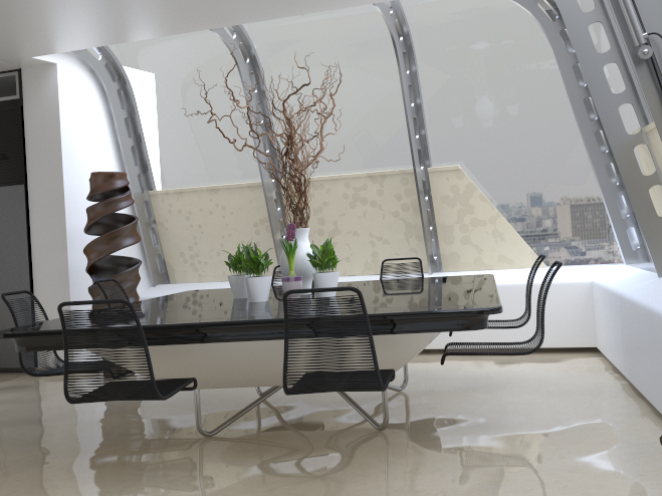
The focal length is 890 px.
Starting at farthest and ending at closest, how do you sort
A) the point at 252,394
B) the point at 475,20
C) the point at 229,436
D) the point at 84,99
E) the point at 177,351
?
1. the point at 84,99
2. the point at 475,20
3. the point at 252,394
4. the point at 229,436
5. the point at 177,351

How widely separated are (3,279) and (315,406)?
13.7 feet

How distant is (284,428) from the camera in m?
5.39

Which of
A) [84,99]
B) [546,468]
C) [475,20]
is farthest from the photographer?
[84,99]

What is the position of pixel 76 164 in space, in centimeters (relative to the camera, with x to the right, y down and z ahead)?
(-242, -80, 864)

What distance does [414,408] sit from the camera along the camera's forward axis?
5.71m

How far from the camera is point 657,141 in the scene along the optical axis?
5.60m

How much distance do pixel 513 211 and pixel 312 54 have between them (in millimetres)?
2385

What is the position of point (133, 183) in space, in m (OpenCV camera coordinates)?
(-2.03, -0.67, 9.30)

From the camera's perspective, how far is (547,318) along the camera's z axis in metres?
7.64

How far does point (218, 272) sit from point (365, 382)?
18.3ft

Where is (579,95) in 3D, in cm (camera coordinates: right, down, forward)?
(211, -129, 743)

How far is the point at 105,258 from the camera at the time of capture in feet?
27.2

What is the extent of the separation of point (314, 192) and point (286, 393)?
497 centimetres

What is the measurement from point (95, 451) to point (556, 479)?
2.62 m

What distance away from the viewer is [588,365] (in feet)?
22.6

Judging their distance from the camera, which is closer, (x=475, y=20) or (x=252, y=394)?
(x=252, y=394)

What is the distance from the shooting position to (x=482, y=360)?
296 inches

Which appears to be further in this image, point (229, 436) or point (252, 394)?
point (252, 394)

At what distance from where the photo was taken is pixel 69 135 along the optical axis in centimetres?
857

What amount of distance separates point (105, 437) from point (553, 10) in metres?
4.85

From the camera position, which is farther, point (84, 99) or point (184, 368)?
point (84, 99)

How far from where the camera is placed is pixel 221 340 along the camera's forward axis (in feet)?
14.2
